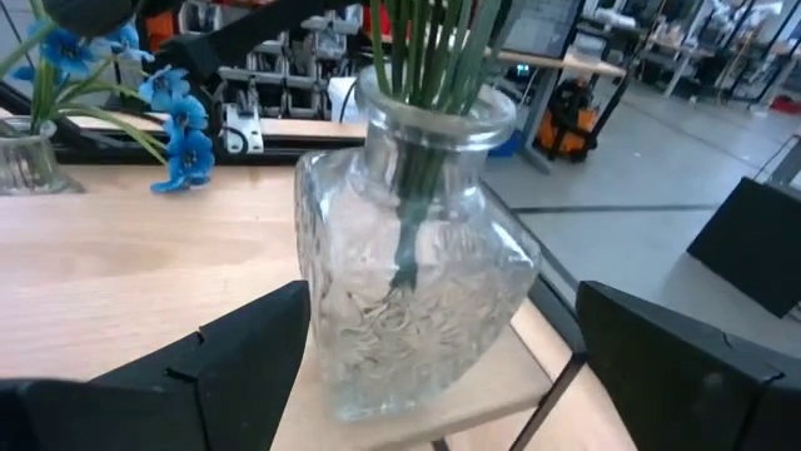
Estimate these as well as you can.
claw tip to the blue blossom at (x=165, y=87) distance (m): 0.241
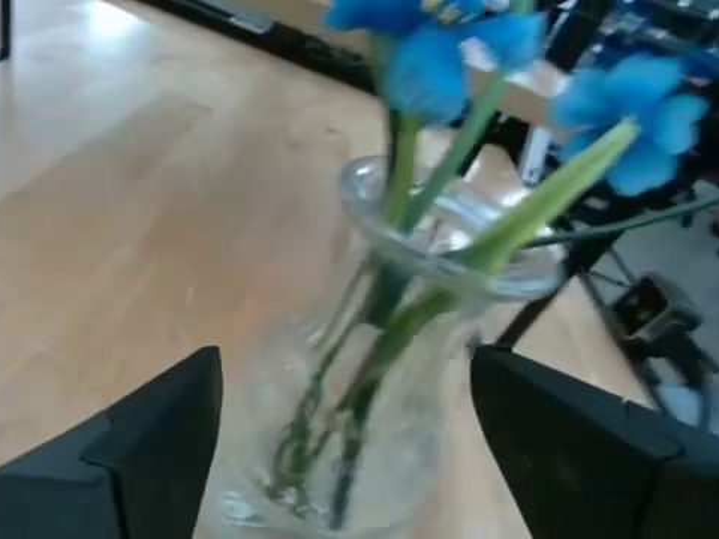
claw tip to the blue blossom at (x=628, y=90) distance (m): 0.101
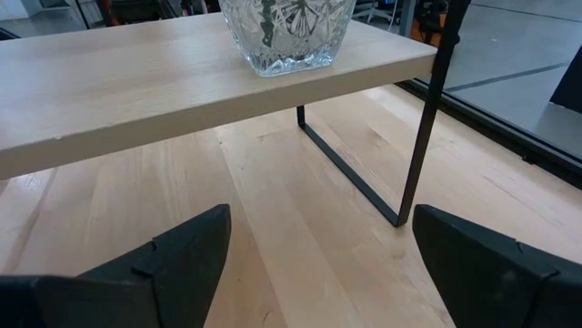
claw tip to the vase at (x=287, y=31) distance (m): 0.082
